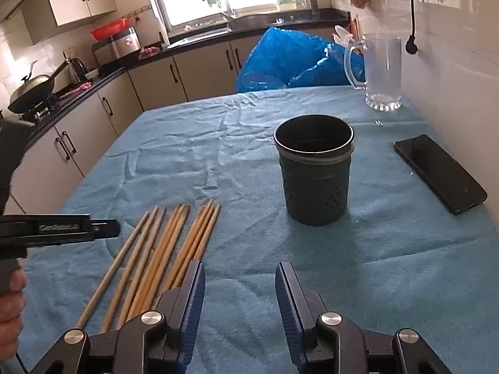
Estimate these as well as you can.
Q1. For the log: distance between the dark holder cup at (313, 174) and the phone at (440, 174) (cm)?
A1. approx. 21.6 cm

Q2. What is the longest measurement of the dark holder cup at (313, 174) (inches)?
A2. approx. 4.9 in

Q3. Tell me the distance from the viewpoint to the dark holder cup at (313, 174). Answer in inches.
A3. approx. 9.4 in

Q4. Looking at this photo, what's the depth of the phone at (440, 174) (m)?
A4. approx. 0.285 m

